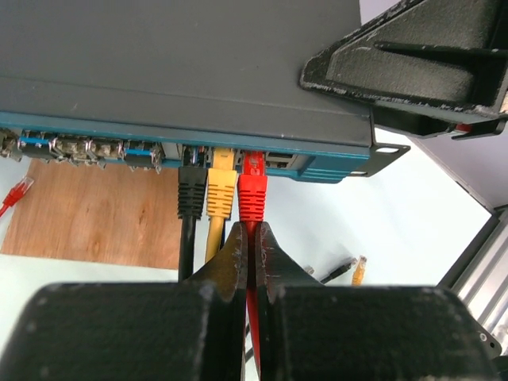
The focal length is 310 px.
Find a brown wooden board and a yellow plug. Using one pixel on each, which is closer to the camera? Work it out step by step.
Brown wooden board: pixel (95, 214), depth ≈ 40.7 cm
Yellow plug: pixel (221, 186), depth ≈ 14.5 cm
Comparison: 14.5 < 40.7
Answer: yellow plug
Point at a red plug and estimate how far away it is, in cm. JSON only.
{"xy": [252, 186], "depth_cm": 14.4}
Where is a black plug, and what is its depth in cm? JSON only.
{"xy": [190, 190], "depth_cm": 14.2}
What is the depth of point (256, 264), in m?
0.094
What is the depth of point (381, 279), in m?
0.433
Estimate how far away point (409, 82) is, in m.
0.134
